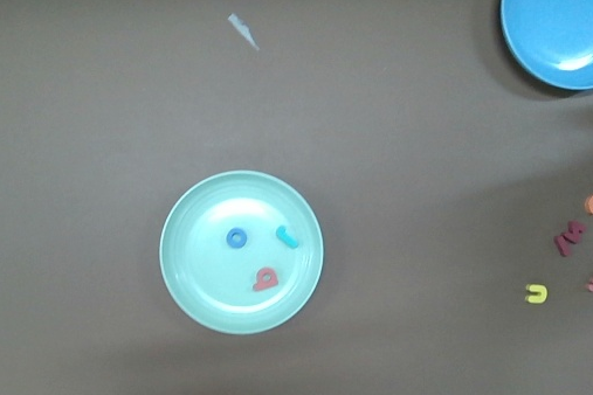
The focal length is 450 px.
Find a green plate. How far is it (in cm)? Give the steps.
Pixel: (206, 268)
Opposite edges: (159, 253), (323, 253)
Size in the image = 323 - 159 = 164 px
Physical size ~ 19.8 cm
Distance = focal length * physical size / size in the image = 450 * 19.8 / 164 = 54.3 cm
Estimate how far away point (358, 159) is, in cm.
57.0
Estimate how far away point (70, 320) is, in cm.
57.2
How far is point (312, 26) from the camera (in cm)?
55.8
